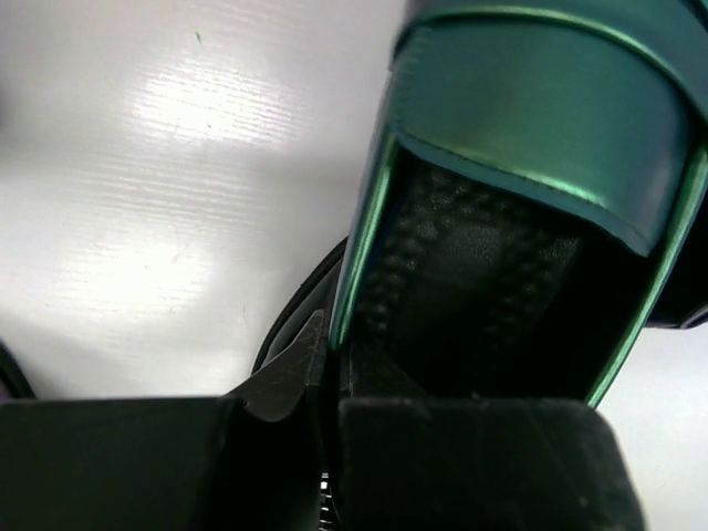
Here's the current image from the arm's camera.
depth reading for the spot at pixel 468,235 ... 0.15m
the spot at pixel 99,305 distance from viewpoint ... 0.25m
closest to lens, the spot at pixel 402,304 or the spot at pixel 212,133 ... the spot at pixel 402,304
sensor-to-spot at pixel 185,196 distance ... 0.25m
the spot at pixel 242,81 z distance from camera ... 0.23m
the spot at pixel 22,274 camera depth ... 0.24m
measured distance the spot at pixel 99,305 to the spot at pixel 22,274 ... 0.04m
